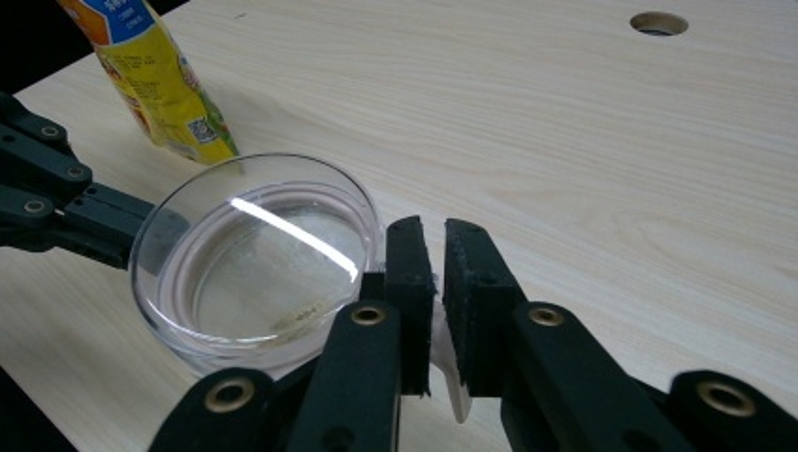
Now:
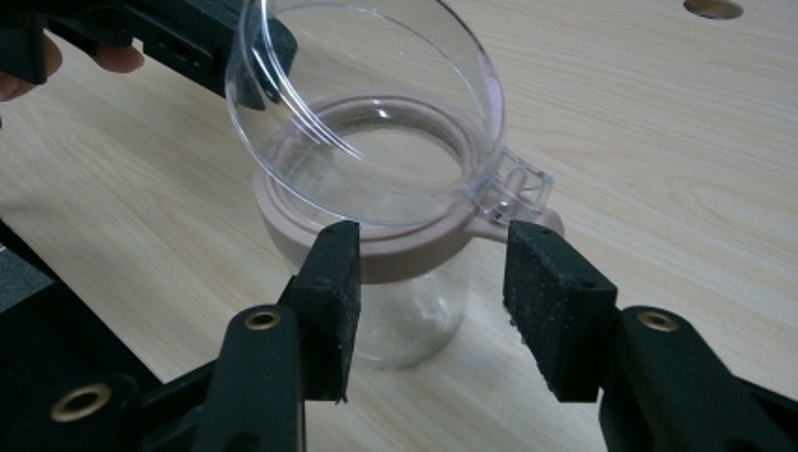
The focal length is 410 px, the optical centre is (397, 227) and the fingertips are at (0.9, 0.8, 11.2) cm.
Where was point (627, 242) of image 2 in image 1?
[574, 288]
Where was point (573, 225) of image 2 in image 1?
[520, 274]
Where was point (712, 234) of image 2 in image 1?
[658, 272]
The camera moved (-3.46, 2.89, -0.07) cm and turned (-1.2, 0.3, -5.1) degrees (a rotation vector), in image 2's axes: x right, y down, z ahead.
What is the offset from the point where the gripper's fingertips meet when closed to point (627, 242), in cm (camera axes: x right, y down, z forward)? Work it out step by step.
Match in image 1: (574, 288)
Lens distortion: small
With the camera's turn undone = (574, 288) rotated by (1.2, -0.3, 5.1) degrees = (565, 294)
Shift in x = 565 − 627 = -62 px
Pixels from centre = 565 − 397 = 168 px
Depth = (focal length × move right − pixels from centre × move ahead) ÷ shift = (410 × (-3.46) − 168 × (-0.07)) ÷ (-62) = (-1418.6 − (-11.76)) ÷ (-62) = -1406.84 ÷ (-62) = 22.7 cm
Right of the camera ≈ 12.9 cm
Down from the camera ≈ 0.8 cm
Offset = (right, down, depth) − fingertips = (12.9, 0.8, 22.7) − (0.9, 0.8, 11.2) = (12.0, 0.0, 11.5) cm
Between the fingers? no
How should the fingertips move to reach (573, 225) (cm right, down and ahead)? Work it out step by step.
Match in image 1: (520, 274)
Lens distortion: small
With the camera's turn undone = (520, 274) rotated by (1.2, -0.3, 5.1) degrees = (513, 276)
Shift in x = 513 − 573 = -60 px
Pixels from centre = 513 − 397 = 116 px
Depth = (focal length × move right − pixels from centre × move ahead) ÷ shift = (410 × (-3.46) − 116 × (-0.07)) ÷ (-60) = (-1418.6 − (-8.12)) ÷ (-60) = -1410.48 ÷ (-60) = 23.5 cm
Right of the camera = (x − centre x) × depth ÷ focal length = (573 − 397) × 23.5 ÷ 410 = 10.1 cm
Down from the camera = (y − centre y) × depth ÷ focal length = (225 − 227) × 23.5 ÷ 410 = -0.1 cm
Offset = (right, down, depth) − fingertips = (10.1, -0.1, 23.5) − (0.9, 0.8, 11.2) = (9.2, -0.9, 12.3) cm
Between the fingers? no
